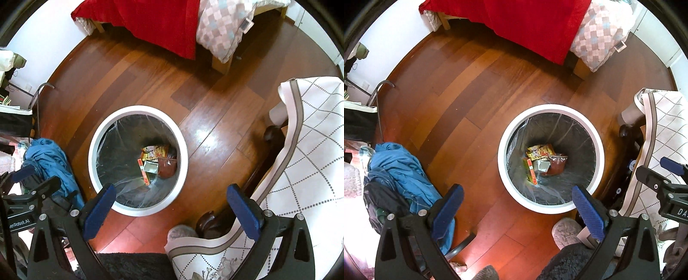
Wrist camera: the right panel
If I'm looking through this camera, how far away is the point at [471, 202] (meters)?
Approximately 0.505 meters.
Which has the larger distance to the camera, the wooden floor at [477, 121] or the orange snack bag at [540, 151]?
The wooden floor is further away.
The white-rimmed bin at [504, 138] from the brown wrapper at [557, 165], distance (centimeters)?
23.1 centimeters
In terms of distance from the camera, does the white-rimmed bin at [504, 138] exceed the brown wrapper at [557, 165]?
No.
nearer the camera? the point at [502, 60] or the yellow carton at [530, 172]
The yellow carton at [530, 172], by the look of it.
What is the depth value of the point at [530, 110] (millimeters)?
That's 284 millimeters.
